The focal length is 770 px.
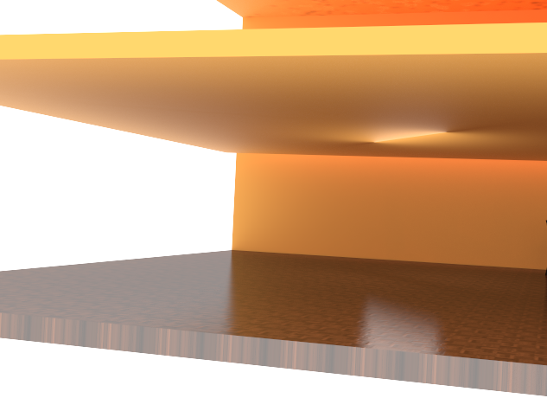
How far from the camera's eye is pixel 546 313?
6.35 metres

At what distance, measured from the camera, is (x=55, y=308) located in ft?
18.5

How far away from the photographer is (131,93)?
6660 millimetres

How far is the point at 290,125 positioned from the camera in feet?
28.1

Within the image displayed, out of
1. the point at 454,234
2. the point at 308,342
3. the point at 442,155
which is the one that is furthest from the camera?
the point at 454,234

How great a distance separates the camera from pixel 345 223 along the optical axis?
13.2m

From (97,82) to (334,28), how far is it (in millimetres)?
2396

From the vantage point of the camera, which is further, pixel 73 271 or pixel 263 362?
pixel 73 271

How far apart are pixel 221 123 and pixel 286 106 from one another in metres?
1.85

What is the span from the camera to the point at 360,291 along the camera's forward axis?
7.62 m

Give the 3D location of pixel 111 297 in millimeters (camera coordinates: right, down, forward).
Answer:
(-1317, 750, 6409)

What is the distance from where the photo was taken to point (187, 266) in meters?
9.76

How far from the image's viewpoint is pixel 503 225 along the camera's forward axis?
12.2 m

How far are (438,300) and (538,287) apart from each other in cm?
234

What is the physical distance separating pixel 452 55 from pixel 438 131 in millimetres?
4010

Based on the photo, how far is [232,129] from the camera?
932 centimetres

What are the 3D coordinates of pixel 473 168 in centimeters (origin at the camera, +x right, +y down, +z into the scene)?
(330, -61, 1241)

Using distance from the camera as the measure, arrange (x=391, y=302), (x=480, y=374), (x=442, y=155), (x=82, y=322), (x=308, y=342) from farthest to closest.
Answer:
(x=442, y=155)
(x=391, y=302)
(x=82, y=322)
(x=308, y=342)
(x=480, y=374)

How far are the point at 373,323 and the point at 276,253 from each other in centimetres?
784

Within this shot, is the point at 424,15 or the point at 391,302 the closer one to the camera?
the point at 391,302

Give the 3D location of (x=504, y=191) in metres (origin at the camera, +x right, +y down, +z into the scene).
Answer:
(3.75, -0.22, 12.23)

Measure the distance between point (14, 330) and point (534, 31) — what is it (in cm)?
382

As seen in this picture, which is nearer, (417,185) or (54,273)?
(54,273)
